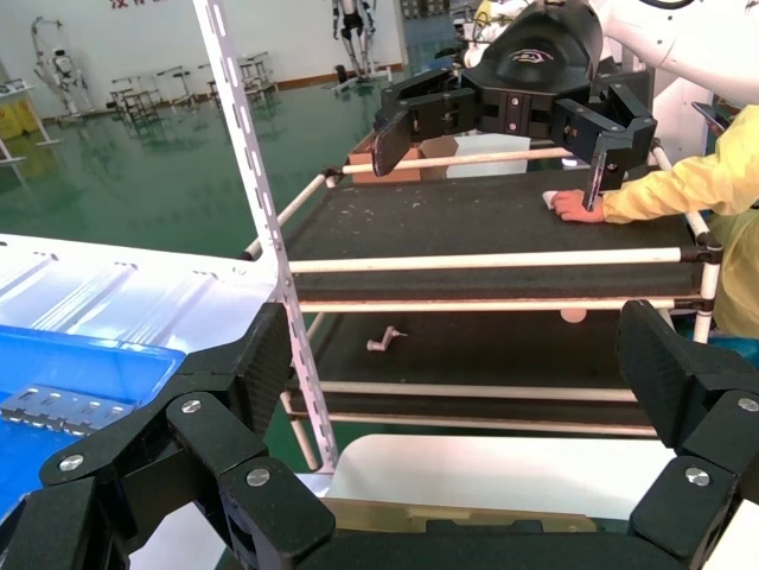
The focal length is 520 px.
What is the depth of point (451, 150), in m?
2.018
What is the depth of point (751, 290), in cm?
143.3
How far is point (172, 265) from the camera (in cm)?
72.3
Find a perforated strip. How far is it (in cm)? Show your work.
Position in the image: (65, 407)
Endpoints: (64, 433), (72, 391)
Span in the image = sqrt((72 - 64)^2 + (433 - 391)^2) = 43 px
Real span ≈ 4.0 cm
Depth = focal length * real span / span in the image = 520 * 4.0 / 43 = 48.4 cm
